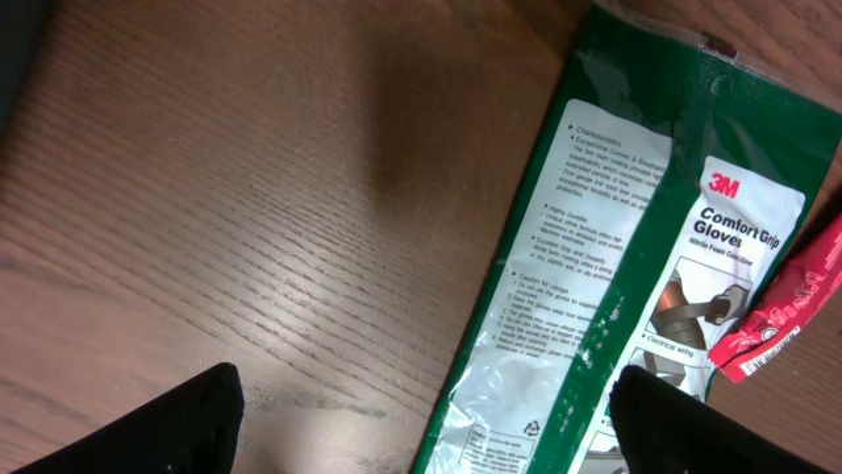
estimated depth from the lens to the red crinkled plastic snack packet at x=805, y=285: 0.201 m
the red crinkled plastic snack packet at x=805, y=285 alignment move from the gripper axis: right 0.182 m and down 0.036 m
